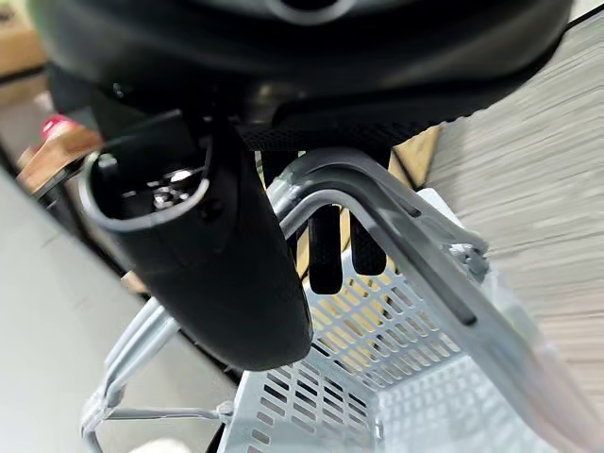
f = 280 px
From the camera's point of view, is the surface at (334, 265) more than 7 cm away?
yes
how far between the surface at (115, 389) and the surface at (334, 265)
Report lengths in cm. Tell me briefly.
About 13.0 cm.
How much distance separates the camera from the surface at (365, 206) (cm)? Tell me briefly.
Approximately 8.0 cm.
